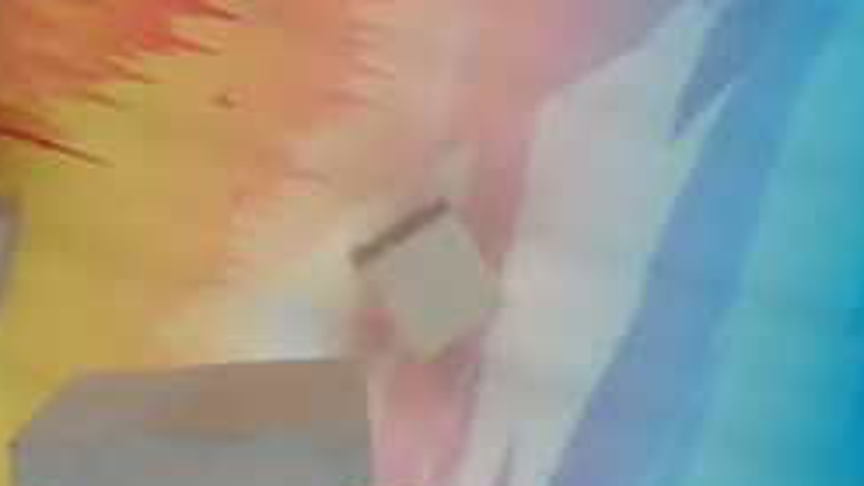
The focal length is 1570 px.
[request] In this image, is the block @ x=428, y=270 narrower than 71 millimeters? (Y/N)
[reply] Y
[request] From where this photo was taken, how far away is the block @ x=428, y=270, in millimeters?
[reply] Approx. 421 millimeters
